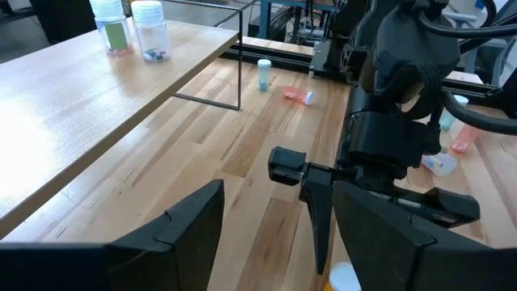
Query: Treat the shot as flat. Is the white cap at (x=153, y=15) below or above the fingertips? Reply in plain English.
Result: In the shot, the white cap at (x=153, y=15) is above the fingertips.
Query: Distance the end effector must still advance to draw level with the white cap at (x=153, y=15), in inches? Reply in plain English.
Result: Counting only the direction the gripper points, the white cap at (x=153, y=15) is ahead of the jaw tips by 8.7 in.
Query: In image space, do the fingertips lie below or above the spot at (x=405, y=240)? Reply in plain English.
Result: In the picture, the fingertips are above the spot at (x=405, y=240).
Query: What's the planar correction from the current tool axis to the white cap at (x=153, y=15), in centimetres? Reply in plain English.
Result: The alignment correction needed for the white cap at (x=153, y=15) in the gripper's own frame is 12.8 cm left and 9.4 cm up.
